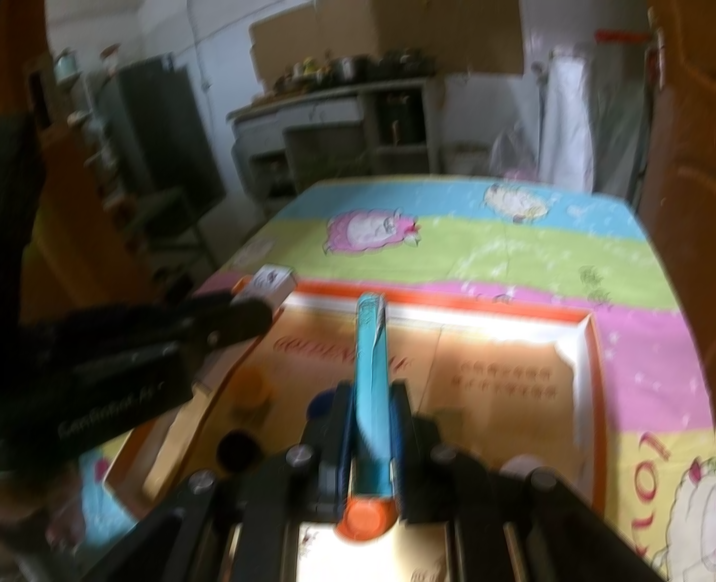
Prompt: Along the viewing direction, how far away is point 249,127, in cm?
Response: 170.1 centimetres.

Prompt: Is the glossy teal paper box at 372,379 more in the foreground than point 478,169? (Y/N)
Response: Y.

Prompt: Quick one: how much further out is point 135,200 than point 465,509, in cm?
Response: 112.5 centimetres.

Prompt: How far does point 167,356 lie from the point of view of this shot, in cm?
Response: 8.2 centimetres.

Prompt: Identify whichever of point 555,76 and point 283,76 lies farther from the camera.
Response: Point 283,76.

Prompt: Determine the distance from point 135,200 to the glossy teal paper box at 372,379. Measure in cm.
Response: 155.2 centimetres.

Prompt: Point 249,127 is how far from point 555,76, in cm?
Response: 164.5 centimetres.

